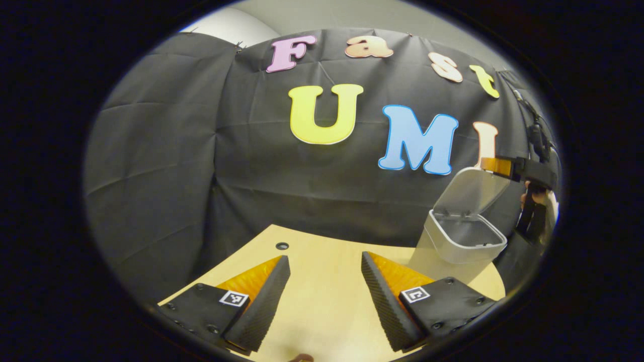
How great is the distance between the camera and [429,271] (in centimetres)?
28.8

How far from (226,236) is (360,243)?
859 mm

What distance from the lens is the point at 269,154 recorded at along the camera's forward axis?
2.471 ft

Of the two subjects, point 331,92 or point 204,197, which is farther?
point 204,197

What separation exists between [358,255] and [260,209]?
563 mm

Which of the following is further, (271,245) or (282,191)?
(282,191)

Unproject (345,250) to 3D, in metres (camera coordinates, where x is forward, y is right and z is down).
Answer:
(0.627, 0.103, 0.314)

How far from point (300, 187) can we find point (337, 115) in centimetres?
41.3

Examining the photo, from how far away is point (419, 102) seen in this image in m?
0.533

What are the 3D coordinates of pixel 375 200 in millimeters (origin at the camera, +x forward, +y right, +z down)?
(673, 236, 74)

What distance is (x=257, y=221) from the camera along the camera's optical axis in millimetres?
841

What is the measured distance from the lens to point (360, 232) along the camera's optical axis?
2.348 ft

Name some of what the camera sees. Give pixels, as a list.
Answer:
- grey desktop bin (455, 246)
- light wooden table (326, 311)
- cable (534, 132)

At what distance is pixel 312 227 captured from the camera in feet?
2.541

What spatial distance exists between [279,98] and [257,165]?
420mm

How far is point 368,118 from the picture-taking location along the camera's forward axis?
619mm

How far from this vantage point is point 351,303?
1.138 feet

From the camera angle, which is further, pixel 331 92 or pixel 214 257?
pixel 214 257
